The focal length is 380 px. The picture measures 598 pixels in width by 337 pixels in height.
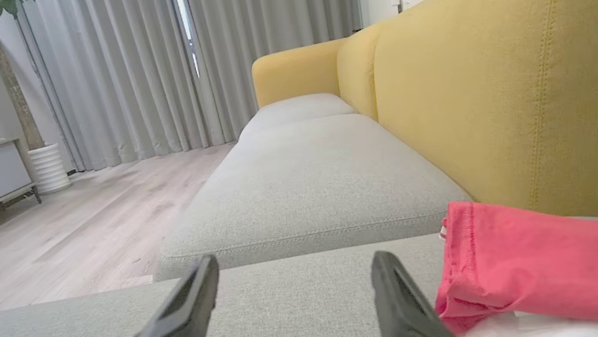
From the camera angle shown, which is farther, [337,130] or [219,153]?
[219,153]

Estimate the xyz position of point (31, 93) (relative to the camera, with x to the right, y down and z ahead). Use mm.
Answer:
(-2371, -661, 3450)

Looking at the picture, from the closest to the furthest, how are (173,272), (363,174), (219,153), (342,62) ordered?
(173,272), (363,174), (342,62), (219,153)

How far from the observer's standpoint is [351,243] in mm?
582

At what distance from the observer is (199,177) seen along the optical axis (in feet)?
8.501

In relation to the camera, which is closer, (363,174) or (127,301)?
(127,301)

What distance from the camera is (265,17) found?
354.1 centimetres

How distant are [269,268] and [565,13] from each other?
0.462 metres

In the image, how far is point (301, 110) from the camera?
6.571 ft

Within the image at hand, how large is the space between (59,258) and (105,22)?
2.615 metres

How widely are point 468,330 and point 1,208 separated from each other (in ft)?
11.749

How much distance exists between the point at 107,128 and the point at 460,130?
3698mm

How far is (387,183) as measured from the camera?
0.680 m

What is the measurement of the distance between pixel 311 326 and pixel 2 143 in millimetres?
3019

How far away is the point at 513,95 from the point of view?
1.804 ft

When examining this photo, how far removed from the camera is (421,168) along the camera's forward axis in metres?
0.749

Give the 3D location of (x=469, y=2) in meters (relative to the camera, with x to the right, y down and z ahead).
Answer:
(0.287, -0.276, 0.701)

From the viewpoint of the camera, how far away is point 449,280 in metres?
0.245

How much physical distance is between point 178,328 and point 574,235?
260 millimetres

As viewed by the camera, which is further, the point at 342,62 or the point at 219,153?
the point at 219,153

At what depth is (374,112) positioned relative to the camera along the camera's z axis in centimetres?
165.9

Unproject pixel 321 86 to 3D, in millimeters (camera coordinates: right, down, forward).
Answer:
(154, -558, 2784)

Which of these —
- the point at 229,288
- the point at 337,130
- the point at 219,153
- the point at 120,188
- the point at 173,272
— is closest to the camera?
the point at 229,288
